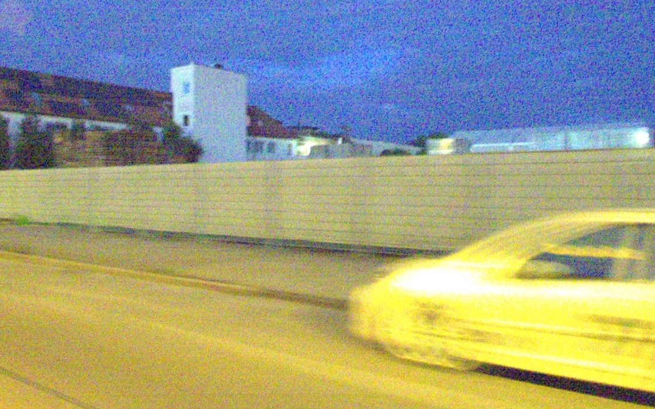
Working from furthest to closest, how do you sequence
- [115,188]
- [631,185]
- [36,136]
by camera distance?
[36,136] → [115,188] → [631,185]

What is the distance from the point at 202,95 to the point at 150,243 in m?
47.1

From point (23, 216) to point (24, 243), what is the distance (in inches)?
242

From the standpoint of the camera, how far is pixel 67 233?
18.5m

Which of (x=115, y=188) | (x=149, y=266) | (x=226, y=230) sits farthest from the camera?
(x=115, y=188)

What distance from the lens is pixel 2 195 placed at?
71.5 feet

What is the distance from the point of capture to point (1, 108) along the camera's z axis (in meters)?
45.4

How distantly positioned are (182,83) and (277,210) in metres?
49.7

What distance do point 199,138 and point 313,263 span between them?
50530 millimetres

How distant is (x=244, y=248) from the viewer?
15283 mm

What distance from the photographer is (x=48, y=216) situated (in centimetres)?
1990

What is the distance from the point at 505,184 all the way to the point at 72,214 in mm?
14236

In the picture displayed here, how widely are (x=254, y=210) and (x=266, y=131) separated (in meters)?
61.2

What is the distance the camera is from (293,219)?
552 inches

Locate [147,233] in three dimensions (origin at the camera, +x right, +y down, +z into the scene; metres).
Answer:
(-5.75, 0.92, 18.29)

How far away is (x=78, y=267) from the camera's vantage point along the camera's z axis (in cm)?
1138

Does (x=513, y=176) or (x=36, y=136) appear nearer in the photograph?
(x=513, y=176)

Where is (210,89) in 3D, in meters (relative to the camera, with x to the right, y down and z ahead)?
(-12.47, -11.89, 61.21)

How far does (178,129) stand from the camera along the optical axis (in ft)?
187

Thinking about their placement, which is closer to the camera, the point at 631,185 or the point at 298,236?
the point at 631,185

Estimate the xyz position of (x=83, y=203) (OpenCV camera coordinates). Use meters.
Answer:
(-8.15, -0.02, 18.81)

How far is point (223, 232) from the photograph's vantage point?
15.3m

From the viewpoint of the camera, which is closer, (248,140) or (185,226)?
(185,226)
